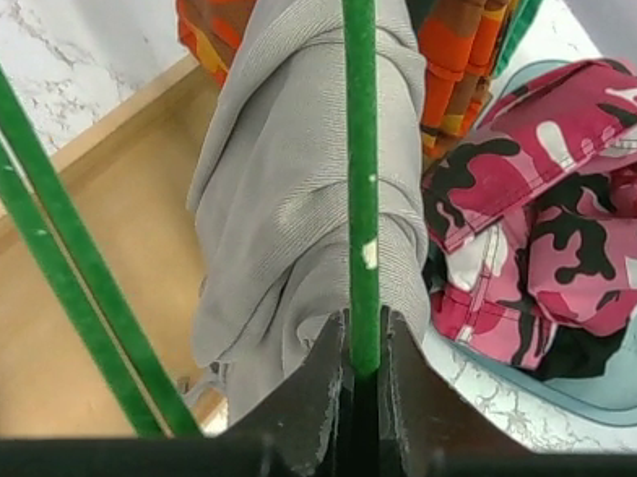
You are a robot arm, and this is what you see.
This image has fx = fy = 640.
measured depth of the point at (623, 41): 0.810 metres.
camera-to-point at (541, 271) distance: 0.471 metres.
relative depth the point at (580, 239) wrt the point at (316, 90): 0.235 metres.
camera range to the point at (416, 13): 0.335 metres.
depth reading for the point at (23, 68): 0.618 metres.
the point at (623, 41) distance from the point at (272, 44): 0.743 metres.
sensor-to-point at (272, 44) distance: 0.228 metres.
